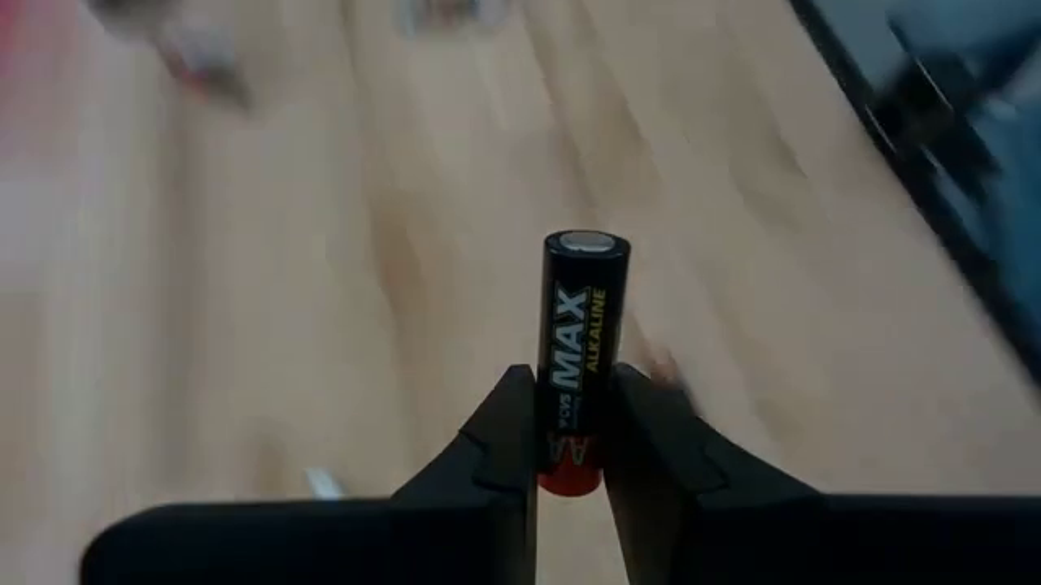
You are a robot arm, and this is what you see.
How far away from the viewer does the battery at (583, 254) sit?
8.1 centimetres
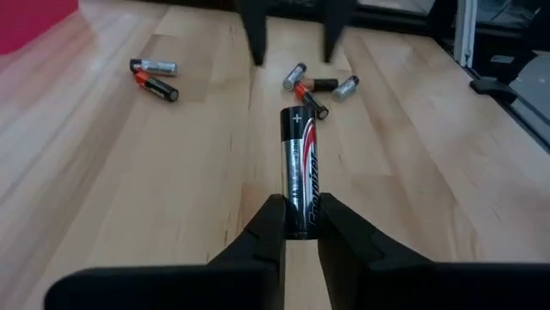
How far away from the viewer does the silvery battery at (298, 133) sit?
10.9 centimetres
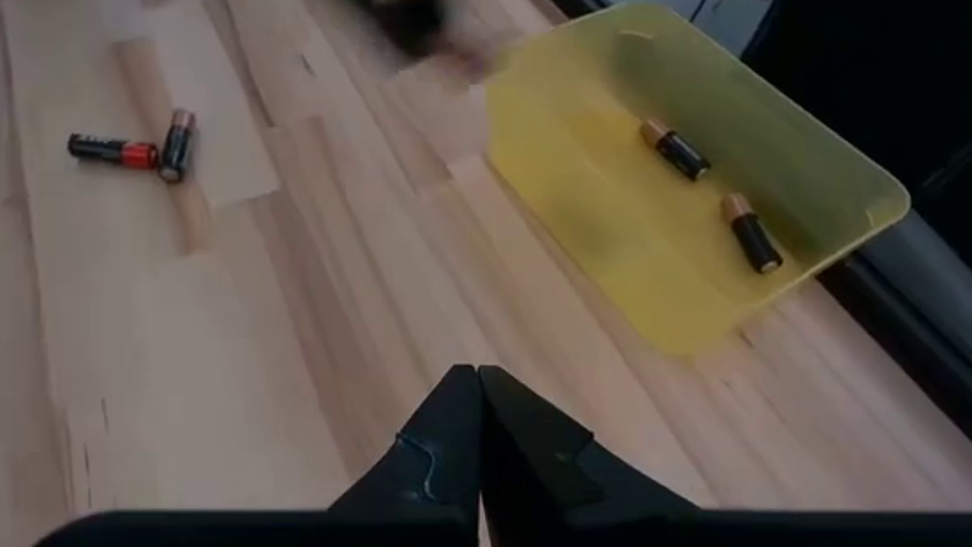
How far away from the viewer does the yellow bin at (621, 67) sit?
35.9 centimetres
